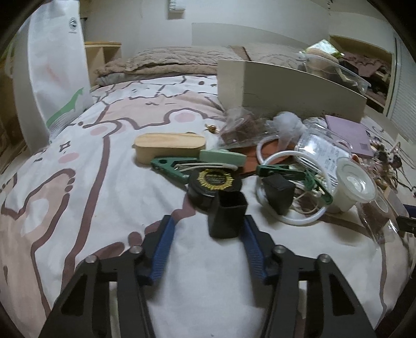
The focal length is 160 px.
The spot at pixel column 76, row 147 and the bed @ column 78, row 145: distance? 0.3 in
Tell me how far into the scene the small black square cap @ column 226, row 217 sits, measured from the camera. 4.2 in
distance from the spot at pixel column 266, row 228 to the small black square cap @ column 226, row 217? 1.7 in
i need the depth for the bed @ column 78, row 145 8.2 in
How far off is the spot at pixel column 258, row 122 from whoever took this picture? 6.9 in
